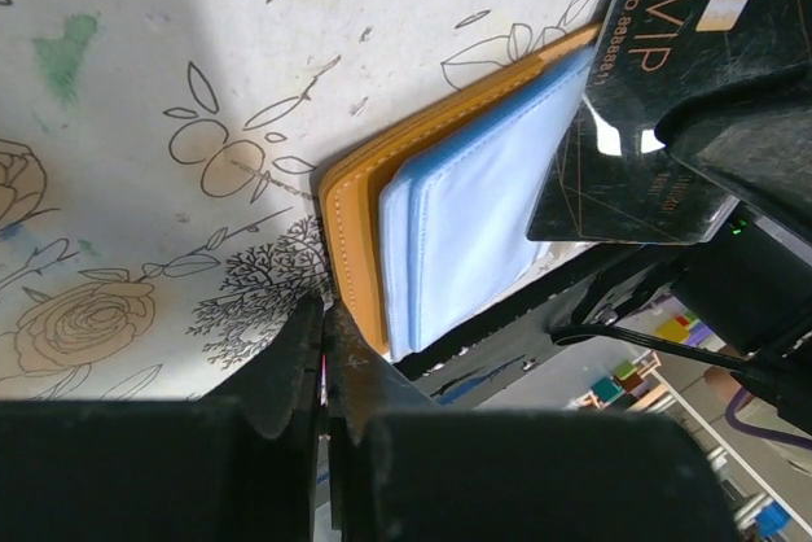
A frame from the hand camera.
Looking at the image, does the black card sit to the right of the end effector? Yes or no? Answer: yes
Distance of the wallet at (355, 182) from the gripper fingertips? Give it in centimeters. Answer: 4.7
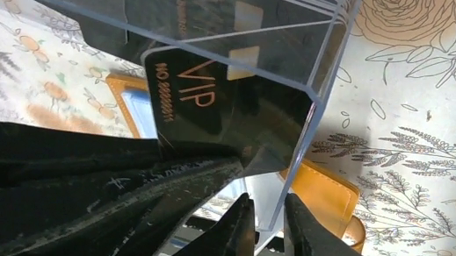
Distance of the black card at (244, 114) from the gripper fingertips? Give it in centimeters. Answer: 3.5
